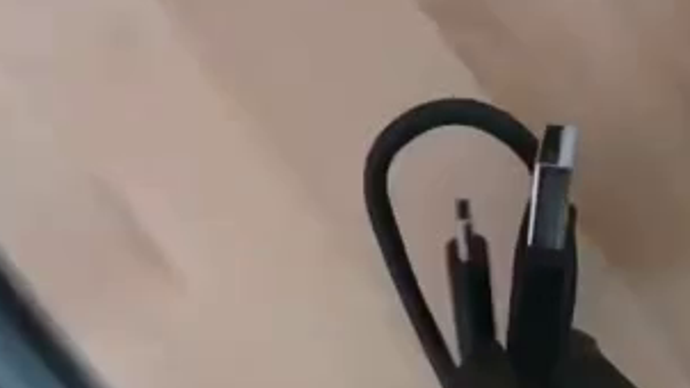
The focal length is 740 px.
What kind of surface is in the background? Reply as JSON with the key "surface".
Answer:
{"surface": "light brown wood"}
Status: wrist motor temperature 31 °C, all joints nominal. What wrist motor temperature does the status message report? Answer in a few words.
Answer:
31 °C
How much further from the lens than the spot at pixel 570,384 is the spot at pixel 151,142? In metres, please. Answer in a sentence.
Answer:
The depth offset of the spot at pixel 151,142 relative to the spot at pixel 570,384 is 0.087 m.
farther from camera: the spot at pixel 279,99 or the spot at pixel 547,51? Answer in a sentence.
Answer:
Between the spot at pixel 279,99 and the spot at pixel 547,51, the greater distance from the camera belongs to the spot at pixel 279,99.
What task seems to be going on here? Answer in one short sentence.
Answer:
A black USB cable seems to be being handled or picked up.
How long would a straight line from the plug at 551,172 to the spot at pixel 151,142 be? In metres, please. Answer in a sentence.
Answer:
The distance from the plug at 551,172 to the spot at pixel 151,142 is 0.100 m.
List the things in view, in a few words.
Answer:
black USB cable with two connectors, wooden surface, dark object at the corner
